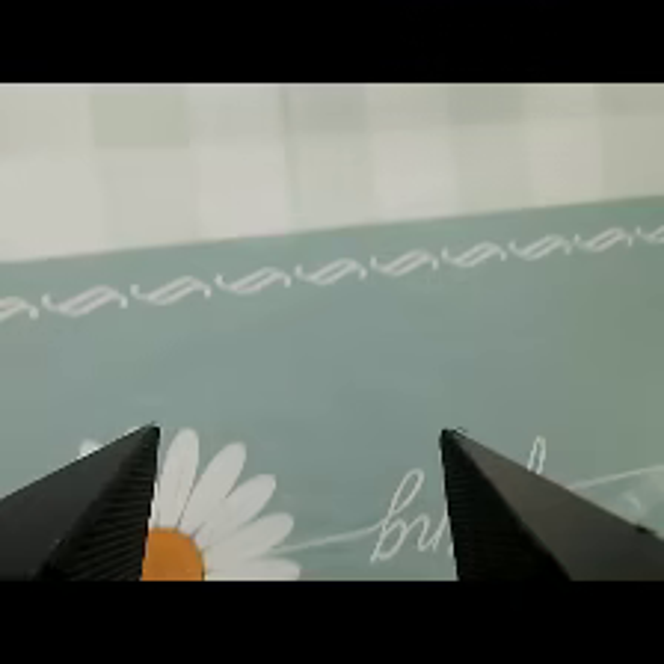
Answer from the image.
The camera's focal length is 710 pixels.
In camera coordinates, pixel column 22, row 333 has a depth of twenty-eight centimetres.
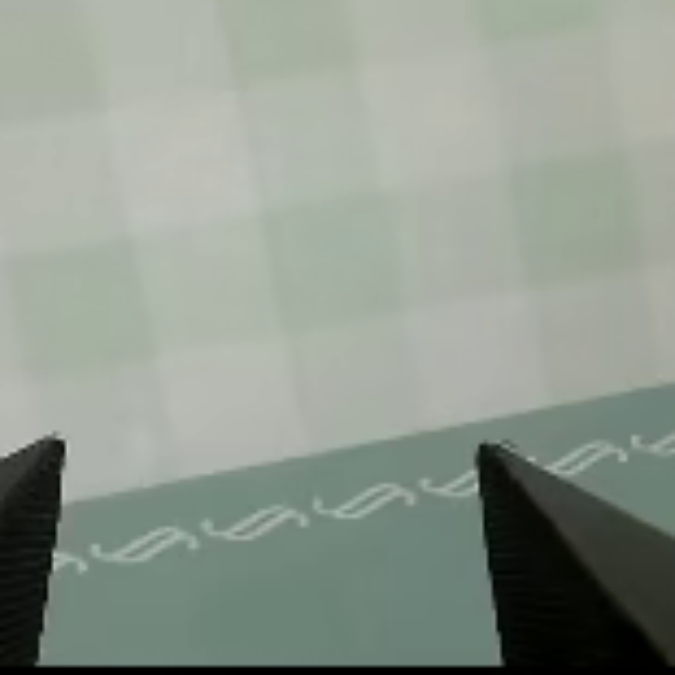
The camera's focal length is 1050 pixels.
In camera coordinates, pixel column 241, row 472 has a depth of thirty-two centimetres.
